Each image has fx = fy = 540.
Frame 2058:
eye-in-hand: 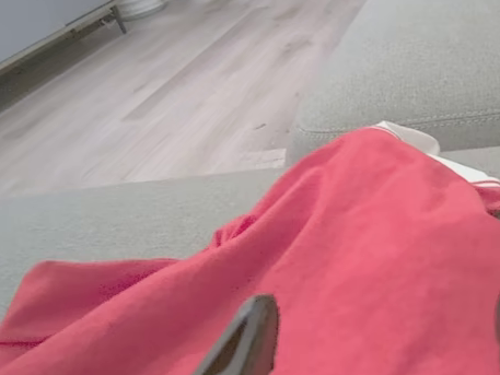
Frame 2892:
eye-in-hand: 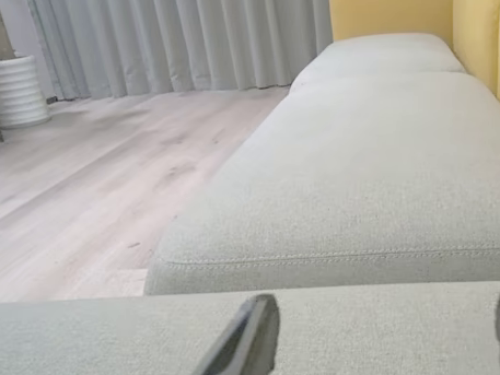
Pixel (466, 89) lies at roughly 118.8 cm from the camera.
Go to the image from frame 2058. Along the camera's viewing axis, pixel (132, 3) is 337.6 cm out.
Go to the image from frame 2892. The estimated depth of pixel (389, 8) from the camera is 264.2 cm.
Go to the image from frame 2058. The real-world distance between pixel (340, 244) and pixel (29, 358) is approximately 15.0 cm.
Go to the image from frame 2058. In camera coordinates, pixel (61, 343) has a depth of 26.1 cm.
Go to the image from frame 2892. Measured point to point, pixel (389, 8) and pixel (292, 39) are 112.5 cm apart.
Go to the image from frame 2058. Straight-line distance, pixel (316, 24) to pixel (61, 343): 216.6 cm.
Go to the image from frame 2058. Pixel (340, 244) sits 26.5 cm from the camera.
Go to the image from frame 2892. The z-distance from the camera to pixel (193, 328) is 41.4 cm.
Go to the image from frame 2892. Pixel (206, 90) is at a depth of 394.4 cm.
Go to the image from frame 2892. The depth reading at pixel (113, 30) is 398.8 cm.
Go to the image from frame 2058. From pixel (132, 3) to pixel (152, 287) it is 332.4 cm.
